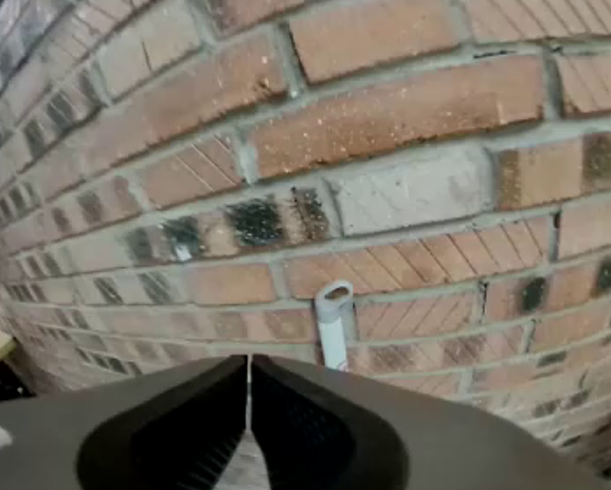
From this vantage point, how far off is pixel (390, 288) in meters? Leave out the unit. 0.240
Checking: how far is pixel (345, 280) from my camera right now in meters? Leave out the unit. 0.242
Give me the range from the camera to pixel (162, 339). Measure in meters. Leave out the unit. 0.339
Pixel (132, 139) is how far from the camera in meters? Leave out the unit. 0.204
